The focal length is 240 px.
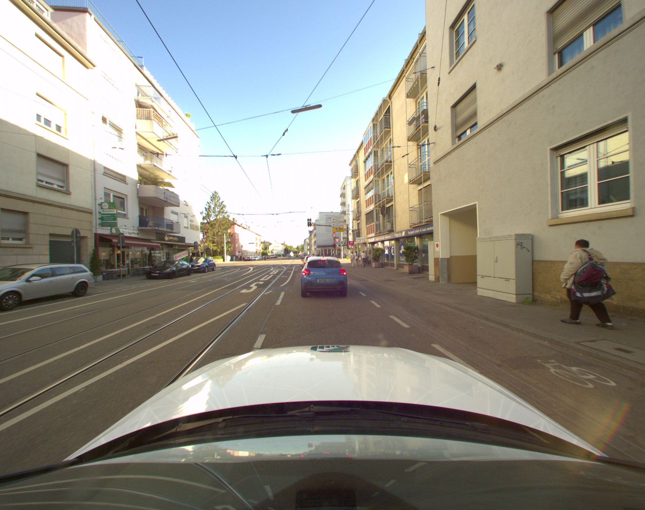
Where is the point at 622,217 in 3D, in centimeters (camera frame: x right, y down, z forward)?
(572, -70, 467)

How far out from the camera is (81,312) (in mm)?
7303

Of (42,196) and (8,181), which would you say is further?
(42,196)

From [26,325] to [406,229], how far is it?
695 inches

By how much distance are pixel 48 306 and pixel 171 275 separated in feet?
32.7

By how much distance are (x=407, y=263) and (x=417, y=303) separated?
28.1 ft

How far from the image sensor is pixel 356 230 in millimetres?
30181

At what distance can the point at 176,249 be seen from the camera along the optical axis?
92.1 feet

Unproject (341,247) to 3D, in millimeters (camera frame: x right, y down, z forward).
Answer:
(4112, -1782, 69616)

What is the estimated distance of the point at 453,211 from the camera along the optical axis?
33.5 feet

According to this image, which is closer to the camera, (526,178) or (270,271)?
(526,178)

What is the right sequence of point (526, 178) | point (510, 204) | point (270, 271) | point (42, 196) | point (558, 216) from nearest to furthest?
point (558, 216) → point (526, 178) → point (510, 204) → point (42, 196) → point (270, 271)

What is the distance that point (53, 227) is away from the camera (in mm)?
13623

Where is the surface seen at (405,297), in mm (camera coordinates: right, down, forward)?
(2722, 1501, 8383)

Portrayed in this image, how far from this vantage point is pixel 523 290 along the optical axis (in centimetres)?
648

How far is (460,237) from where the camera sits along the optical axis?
10920 millimetres

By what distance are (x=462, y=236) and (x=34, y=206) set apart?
21640mm

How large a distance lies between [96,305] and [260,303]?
19.3 ft

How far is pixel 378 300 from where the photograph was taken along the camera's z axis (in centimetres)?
816

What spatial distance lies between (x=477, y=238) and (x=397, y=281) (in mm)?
4992

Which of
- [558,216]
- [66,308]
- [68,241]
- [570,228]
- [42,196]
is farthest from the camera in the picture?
[68,241]

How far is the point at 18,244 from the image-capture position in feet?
39.6
